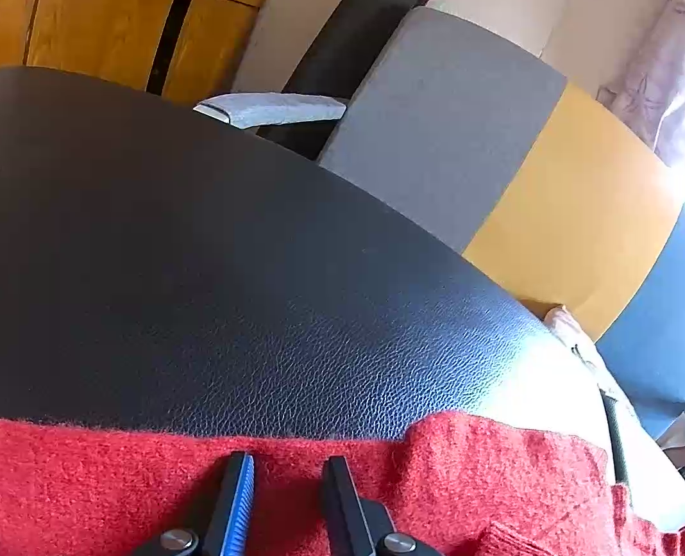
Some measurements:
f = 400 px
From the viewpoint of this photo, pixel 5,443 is 0.080 metres away.
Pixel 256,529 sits 0.102 metres from the camera.
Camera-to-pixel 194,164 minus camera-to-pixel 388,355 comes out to 0.085 metres.
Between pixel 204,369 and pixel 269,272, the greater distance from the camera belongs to pixel 269,272.
